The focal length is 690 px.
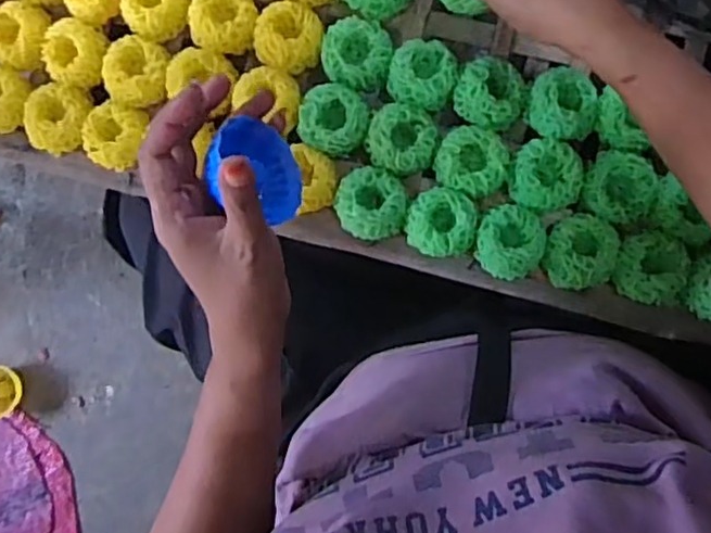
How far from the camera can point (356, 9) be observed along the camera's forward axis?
1.667 ft

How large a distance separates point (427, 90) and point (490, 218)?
0.10 m

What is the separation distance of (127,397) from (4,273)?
8.16 inches

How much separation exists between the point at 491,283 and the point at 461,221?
0.05m

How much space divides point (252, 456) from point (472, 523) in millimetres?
144

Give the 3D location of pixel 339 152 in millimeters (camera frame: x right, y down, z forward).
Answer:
(-12, -83, 504)

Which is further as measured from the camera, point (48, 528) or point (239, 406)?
point (48, 528)

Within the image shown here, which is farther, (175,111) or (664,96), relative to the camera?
(664,96)

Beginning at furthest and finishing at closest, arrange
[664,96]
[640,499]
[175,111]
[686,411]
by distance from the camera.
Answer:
[686,411] → [664,96] → [175,111] → [640,499]

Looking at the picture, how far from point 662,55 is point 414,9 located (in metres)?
0.20

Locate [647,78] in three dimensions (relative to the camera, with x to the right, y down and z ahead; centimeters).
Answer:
(16.8, -10.8, 39.2)

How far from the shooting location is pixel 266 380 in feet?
1.31

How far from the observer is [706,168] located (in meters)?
0.40

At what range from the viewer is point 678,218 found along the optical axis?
1.576ft

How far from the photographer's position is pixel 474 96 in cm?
48.5

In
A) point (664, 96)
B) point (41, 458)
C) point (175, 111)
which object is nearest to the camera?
point (175, 111)

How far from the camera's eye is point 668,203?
480 mm

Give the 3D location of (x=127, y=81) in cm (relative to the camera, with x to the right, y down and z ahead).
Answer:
(-17.1, -13.9, 52.2)

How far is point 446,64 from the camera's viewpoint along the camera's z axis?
1.633 feet

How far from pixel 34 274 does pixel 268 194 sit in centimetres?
53.7

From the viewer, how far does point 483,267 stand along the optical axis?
1.637 feet

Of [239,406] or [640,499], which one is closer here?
[640,499]

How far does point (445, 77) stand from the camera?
1.618 ft
